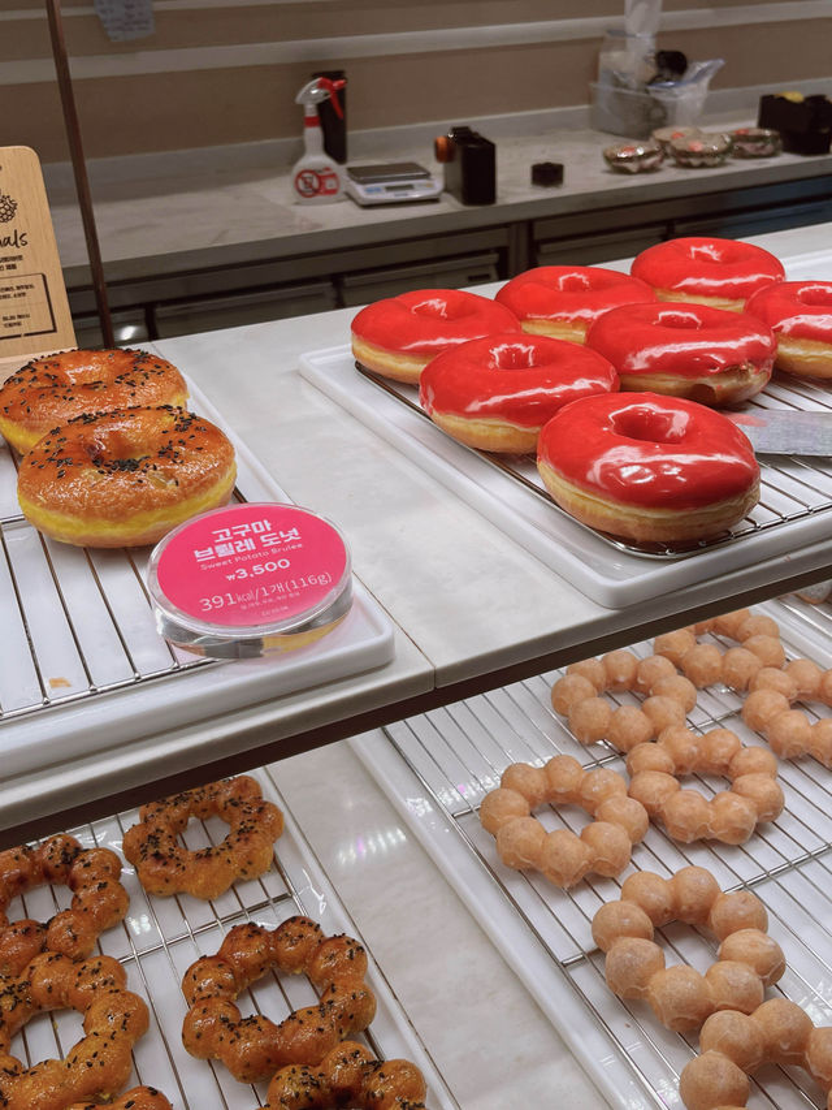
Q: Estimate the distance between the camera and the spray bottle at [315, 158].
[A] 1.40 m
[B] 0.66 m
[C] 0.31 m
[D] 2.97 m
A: D
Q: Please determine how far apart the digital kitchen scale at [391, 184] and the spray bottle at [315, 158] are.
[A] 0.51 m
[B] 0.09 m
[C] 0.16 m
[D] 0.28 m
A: C
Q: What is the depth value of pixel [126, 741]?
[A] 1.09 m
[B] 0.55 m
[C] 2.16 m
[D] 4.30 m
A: A
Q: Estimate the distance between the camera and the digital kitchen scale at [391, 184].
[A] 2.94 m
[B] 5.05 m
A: A
